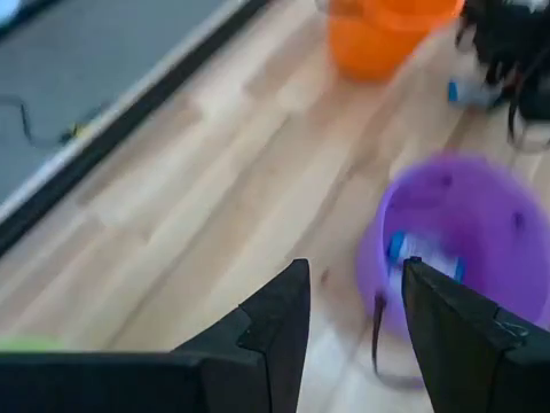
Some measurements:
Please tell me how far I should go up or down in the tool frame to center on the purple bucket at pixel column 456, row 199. down: 2.7 inches
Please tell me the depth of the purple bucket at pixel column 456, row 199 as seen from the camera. 15.7 inches
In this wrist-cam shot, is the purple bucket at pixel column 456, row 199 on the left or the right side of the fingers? right
